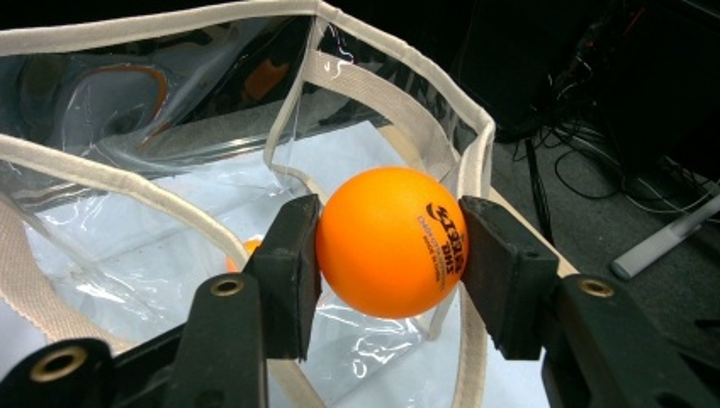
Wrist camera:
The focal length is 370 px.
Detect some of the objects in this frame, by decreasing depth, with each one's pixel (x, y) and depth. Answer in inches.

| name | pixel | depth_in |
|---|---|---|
| black cable | [537, 186] | 55.9 |
| white tube | [637, 259] | 48.0 |
| clear plastic bag | [238, 119] | 11.5 |

